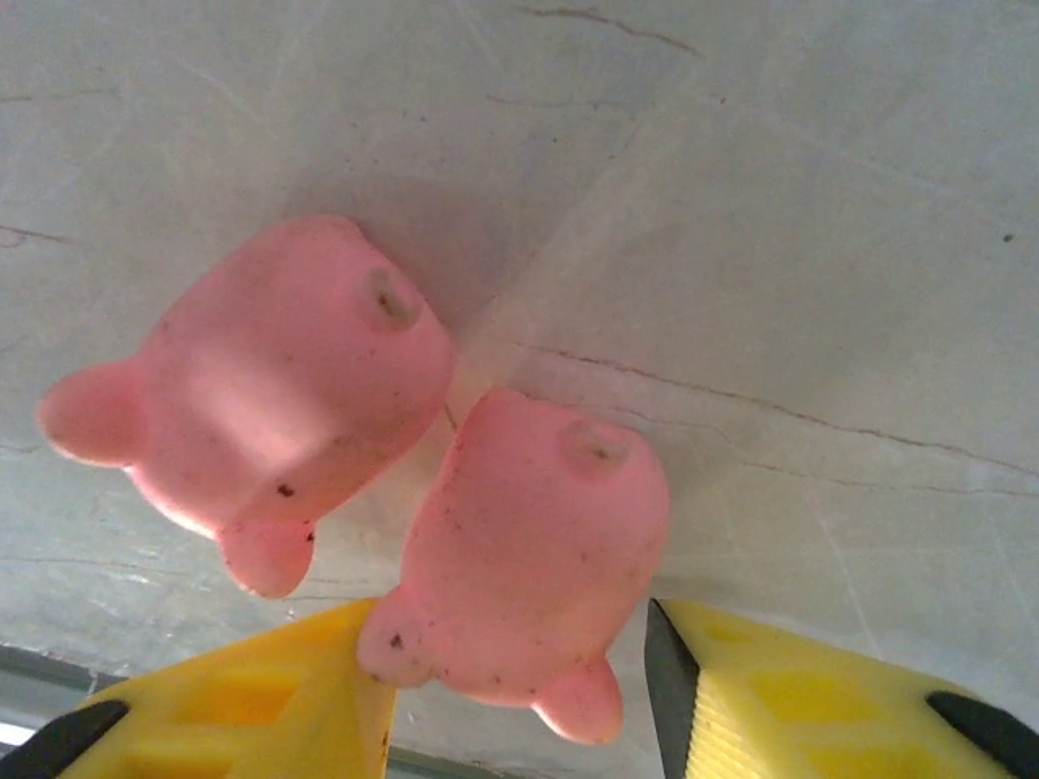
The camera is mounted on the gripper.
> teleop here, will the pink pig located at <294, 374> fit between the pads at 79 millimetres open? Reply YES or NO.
YES
